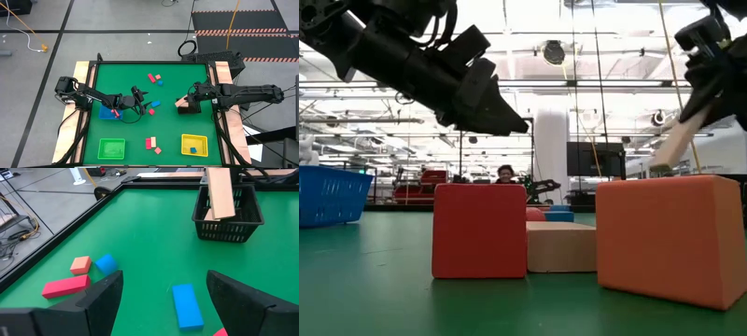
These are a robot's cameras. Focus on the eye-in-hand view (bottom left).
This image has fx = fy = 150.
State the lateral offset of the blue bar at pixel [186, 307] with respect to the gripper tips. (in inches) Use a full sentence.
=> The horizontal offset in the image from the tool tip to the blue bar at pixel [186, 307] is 1.4 inches to the right.
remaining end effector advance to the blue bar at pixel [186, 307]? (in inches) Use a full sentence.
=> The approach-axis offset between the TCP and the blue bar at pixel [186, 307] is 2.5 inches.
